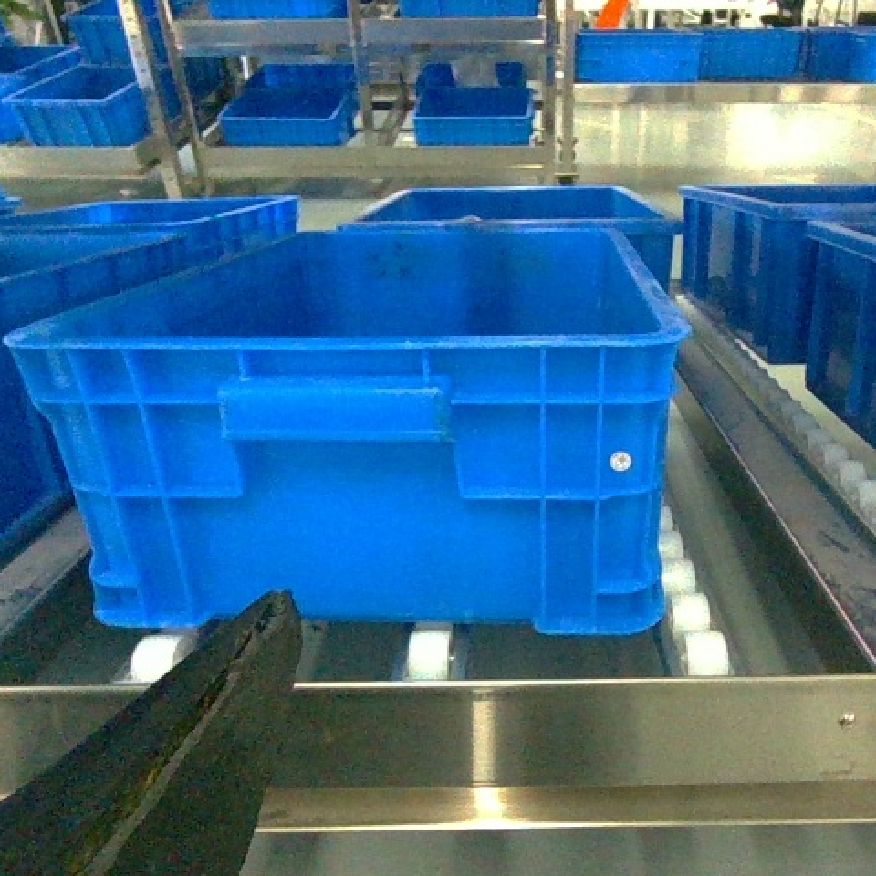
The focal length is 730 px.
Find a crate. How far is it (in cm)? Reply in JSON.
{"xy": [380, 424], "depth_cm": 32.2}
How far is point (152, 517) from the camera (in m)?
0.367
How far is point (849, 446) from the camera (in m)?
0.721
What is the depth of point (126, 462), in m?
0.354
